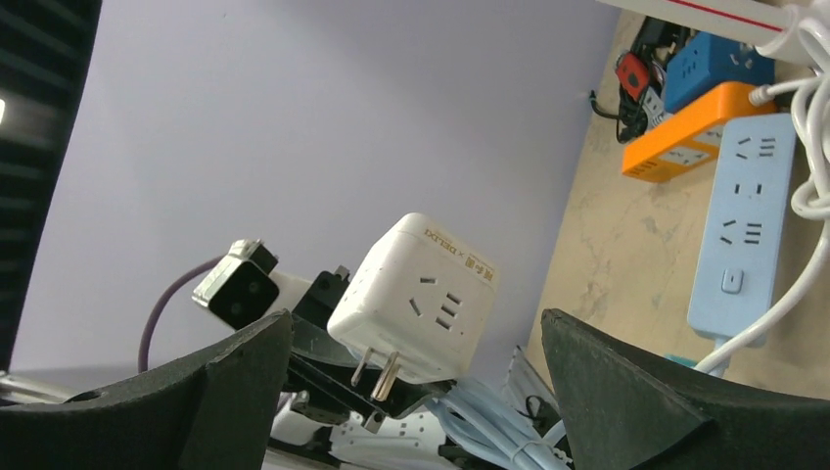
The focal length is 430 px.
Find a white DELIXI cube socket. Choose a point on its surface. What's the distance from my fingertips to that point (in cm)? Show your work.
Where the fingertips would meet: pixel (417, 316), depth ≈ 14.8 cm
White DELIXI cube socket: pixel (416, 303), depth ≈ 18.2 cm
Ahead = object depth - fingertip depth = 18.2 - 14.8 = 3.4 cm
Right of the fingertips ≈ -0.1 cm
Down from the fingertips ≈ 0.0 cm
Straight-line distance = √(ahead² + right² + down²) = √(3.4² + (-0.1)² + 0.0²) = 3.4 cm
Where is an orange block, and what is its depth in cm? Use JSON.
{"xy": [681, 144], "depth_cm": 38.6}
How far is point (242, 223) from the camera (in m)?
0.78
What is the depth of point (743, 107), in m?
0.34
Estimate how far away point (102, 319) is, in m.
0.79
